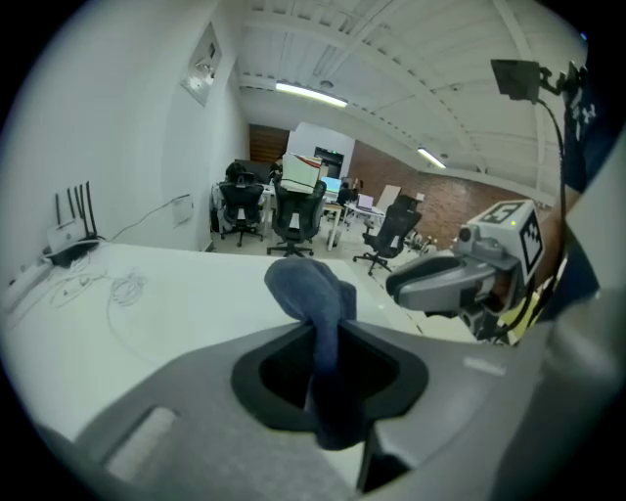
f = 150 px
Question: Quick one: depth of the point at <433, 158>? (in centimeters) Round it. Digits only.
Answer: 273

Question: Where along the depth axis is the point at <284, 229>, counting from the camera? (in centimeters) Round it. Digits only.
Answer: 148

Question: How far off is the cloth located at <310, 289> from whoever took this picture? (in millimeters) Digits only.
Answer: 108

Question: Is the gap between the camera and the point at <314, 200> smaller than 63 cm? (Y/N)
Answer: N

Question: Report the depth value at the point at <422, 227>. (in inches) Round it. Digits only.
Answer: 169

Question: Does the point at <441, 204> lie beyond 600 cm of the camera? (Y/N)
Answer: N

